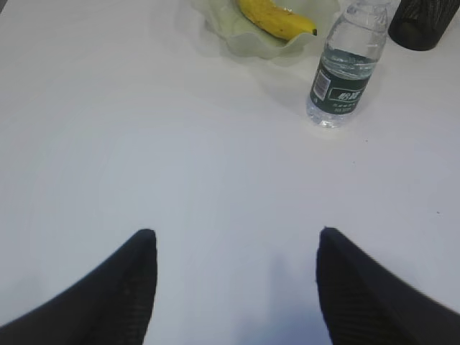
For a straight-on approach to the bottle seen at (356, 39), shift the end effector 12.2 centimeters to the right and 5.9 centimeters up.
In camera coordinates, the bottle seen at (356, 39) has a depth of 35.4 centimeters.
